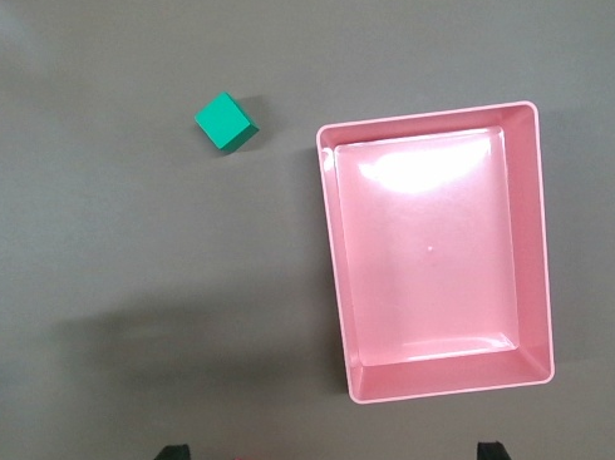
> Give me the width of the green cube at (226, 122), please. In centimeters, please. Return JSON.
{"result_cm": 5.2}
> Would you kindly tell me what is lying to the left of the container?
A green block.
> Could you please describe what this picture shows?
The picture shows an empty pink rectangular bin and a small green block on a plain grey surface, with two dark gripper tips at the bottom edge.
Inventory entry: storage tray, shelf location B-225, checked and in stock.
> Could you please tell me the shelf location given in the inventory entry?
The shelf location is B-225.
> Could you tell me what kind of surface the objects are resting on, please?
They are resting on a plain, smooth grey surface.
